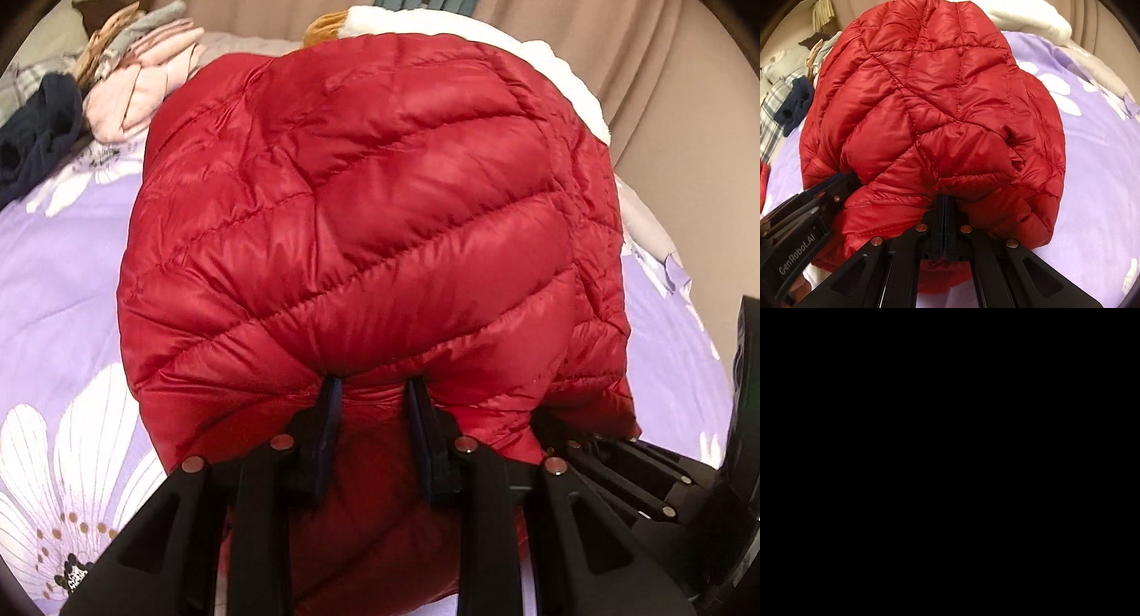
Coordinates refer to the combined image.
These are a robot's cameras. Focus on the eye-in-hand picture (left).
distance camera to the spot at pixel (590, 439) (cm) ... 12.7
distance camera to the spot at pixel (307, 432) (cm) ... 7.8
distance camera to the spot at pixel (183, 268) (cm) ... 8.5
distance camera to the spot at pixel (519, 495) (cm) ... 6.1
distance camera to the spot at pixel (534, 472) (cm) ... 6.6
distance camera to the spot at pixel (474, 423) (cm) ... 9.8
